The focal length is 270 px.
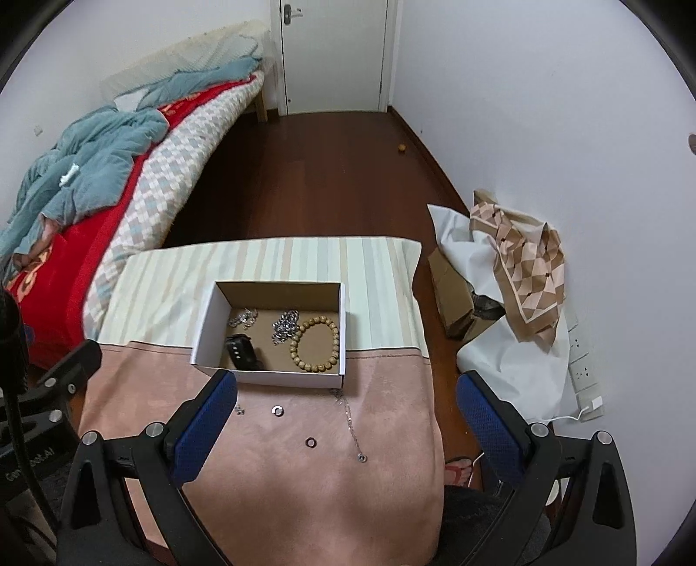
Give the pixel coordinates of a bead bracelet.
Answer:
(314, 344)

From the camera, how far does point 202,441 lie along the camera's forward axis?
0.07 metres

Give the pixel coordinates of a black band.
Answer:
(242, 347)

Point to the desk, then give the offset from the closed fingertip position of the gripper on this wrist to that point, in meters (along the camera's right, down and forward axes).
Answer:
(270, 479), offset (-0.095, 0.192, 0.139)

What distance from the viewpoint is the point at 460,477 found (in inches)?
22.97

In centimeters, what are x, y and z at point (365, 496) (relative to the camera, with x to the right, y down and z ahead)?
(2.4, 24.5, 26.2)

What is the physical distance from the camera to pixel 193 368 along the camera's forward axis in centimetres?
33.9

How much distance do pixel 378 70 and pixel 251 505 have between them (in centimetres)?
253.2

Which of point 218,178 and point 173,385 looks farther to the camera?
point 218,178

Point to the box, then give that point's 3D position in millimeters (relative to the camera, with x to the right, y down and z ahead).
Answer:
[205,331], at (-179, 45, 306)

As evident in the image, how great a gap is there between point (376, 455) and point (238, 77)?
6.307ft

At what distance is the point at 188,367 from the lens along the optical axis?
34.0 centimetres

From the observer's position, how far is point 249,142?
159.5cm

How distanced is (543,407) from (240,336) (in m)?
0.74

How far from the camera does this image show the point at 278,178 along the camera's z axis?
133.0cm

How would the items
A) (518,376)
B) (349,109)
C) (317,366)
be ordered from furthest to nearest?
(349,109), (518,376), (317,366)

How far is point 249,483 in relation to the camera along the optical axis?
0.860ft

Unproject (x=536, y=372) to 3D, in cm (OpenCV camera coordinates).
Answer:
(52.9, 21.3, 58.5)

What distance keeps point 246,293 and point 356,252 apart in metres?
0.20

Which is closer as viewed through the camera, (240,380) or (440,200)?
(240,380)

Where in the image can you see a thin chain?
(350,429)

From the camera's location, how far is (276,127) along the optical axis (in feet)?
5.70
